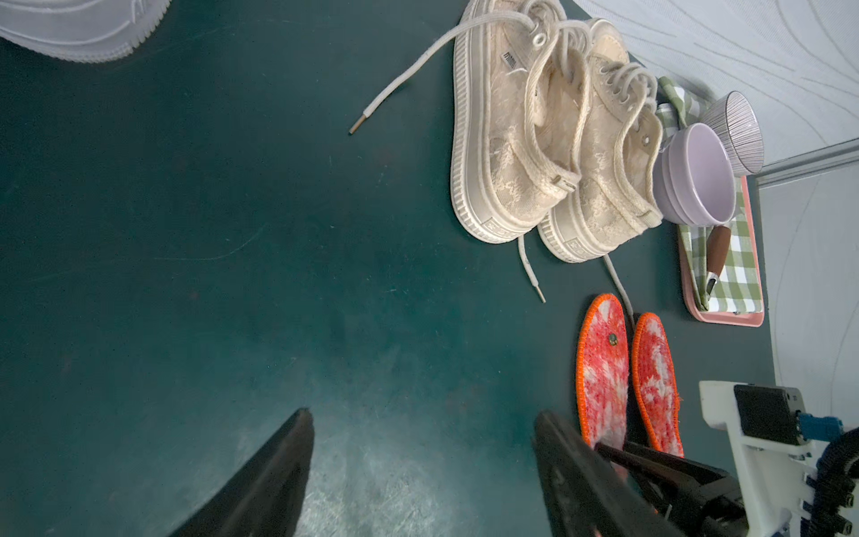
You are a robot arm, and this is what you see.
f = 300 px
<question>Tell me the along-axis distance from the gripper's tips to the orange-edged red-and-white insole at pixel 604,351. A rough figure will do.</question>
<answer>7 inches</answer>
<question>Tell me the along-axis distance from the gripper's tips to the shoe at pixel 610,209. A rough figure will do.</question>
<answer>7 inches</answer>
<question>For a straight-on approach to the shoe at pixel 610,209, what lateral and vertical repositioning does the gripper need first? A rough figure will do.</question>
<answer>right by 6 inches, up by 1 inch</answer>
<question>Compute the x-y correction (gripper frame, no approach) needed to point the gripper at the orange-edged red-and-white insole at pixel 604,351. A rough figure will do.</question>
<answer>right by 7 inches, down by 5 inches</answer>
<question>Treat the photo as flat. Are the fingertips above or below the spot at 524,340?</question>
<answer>below</answer>
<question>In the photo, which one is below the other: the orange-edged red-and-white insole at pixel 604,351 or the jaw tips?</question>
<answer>the jaw tips</answer>
